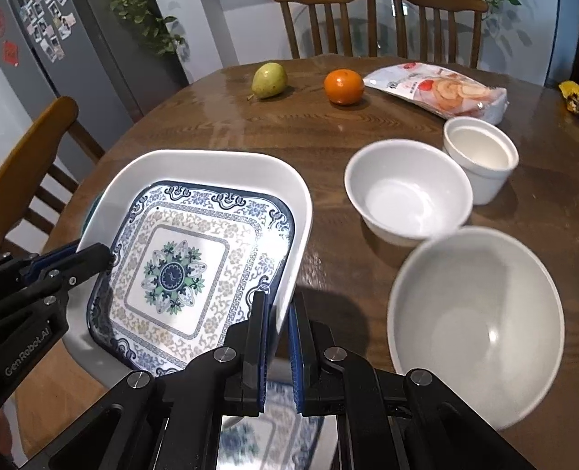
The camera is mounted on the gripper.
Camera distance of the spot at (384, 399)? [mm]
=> 65 millimeters from the camera.
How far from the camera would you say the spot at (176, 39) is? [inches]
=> That's 40.4 inches.
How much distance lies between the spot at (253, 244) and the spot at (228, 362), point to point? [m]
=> Close to 0.076 meters.
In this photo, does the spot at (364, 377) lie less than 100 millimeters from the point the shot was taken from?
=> yes
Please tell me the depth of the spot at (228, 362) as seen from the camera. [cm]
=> The spot at (228, 362) sits about 7.5 centimeters away.
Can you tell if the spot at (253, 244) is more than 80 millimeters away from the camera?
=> yes
